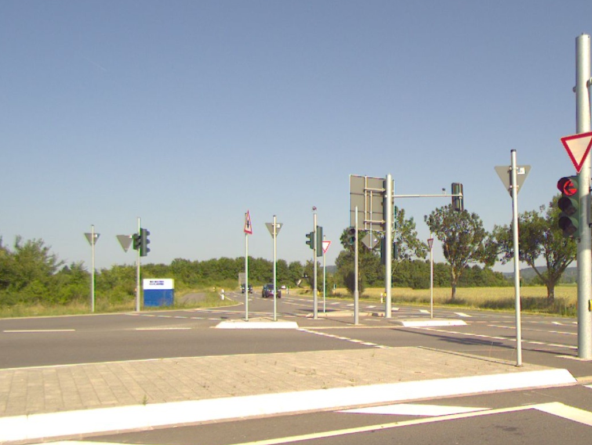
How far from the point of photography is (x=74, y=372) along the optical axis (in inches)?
289

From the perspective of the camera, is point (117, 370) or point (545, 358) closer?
point (117, 370)

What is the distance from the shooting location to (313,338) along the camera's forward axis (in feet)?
43.9

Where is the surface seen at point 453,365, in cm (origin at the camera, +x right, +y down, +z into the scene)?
(230, 200, 803)

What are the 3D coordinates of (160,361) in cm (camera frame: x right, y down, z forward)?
(-197, 196, 861)

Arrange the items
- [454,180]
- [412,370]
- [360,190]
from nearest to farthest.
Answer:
[412,370], [360,190], [454,180]

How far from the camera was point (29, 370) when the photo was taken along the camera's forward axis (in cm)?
765

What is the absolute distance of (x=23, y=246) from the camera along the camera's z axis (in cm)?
4245

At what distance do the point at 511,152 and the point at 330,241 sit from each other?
1645 centimetres

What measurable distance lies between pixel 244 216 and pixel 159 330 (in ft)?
16.6

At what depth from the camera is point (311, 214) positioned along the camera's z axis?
74.4 feet

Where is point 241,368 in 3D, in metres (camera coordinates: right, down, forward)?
(-0.73, 1.91, 7.83)

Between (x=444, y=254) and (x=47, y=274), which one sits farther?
(x=444, y=254)

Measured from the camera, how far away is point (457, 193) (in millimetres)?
26874

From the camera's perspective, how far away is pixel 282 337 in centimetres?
1337

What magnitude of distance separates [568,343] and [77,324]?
12.3 meters

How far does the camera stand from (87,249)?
73.4 ft

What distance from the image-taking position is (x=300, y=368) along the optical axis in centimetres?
782

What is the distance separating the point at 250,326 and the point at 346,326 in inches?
112

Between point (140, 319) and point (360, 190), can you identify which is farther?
point (360, 190)

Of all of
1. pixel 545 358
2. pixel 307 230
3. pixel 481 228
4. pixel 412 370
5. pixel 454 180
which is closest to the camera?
pixel 412 370

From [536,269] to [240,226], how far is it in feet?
116

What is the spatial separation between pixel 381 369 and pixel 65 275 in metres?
39.0
